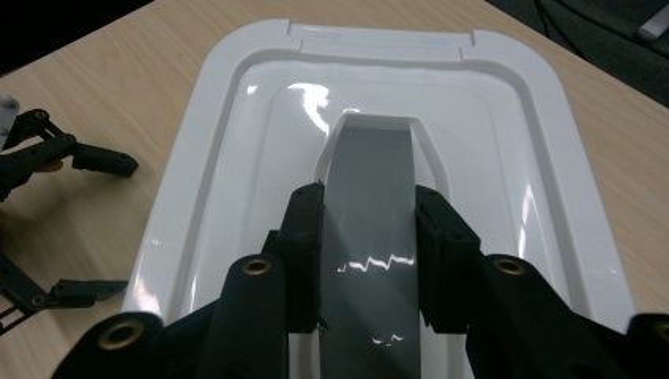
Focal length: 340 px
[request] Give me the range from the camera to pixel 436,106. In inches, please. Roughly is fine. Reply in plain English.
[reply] Pixel 436,106 sits 6 inches from the camera.
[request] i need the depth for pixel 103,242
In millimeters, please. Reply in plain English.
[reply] In camera coordinates, pixel 103,242 has a depth of 262 millimeters.
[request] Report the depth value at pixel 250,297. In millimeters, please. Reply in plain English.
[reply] The range from the camera to pixel 250,297 is 61 millimeters.
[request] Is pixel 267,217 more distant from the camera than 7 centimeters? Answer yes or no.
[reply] yes
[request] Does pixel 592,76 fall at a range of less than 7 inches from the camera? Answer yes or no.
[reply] no
